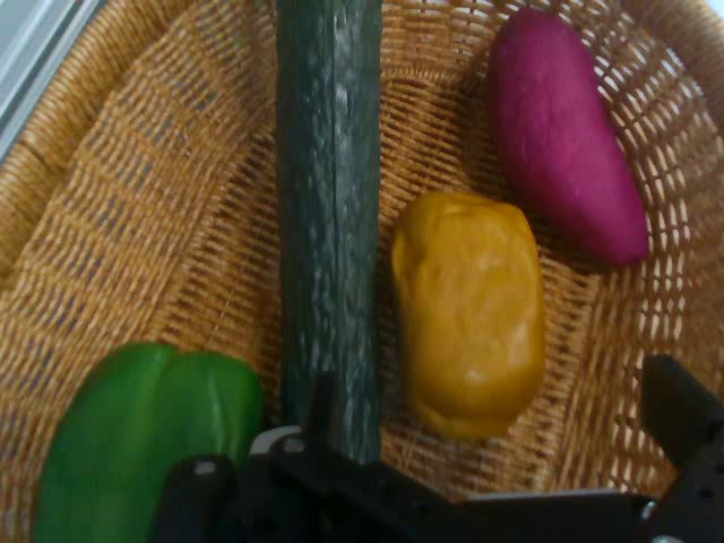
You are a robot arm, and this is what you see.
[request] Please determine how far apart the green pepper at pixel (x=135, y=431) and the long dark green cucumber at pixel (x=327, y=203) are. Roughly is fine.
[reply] Approx. 96 millimeters.
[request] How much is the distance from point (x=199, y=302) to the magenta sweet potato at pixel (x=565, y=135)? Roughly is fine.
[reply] Approx. 160 millimeters.
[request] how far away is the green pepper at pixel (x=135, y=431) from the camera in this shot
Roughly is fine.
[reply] Approx. 213 millimeters.
